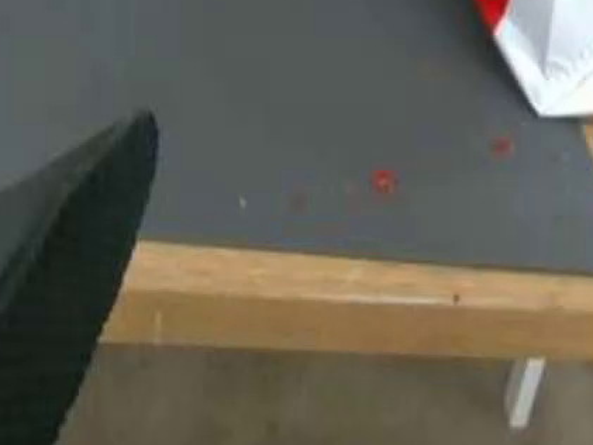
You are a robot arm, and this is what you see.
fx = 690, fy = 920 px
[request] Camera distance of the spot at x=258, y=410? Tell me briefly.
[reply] The depth is 121 centimeters.
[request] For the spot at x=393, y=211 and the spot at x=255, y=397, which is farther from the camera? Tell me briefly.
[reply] I think the spot at x=255, y=397.
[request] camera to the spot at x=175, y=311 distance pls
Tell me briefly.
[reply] Roughly 23 centimeters from the viewpoint.
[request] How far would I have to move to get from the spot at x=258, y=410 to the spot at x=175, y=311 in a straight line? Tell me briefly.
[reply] Roughly 100 centimeters.
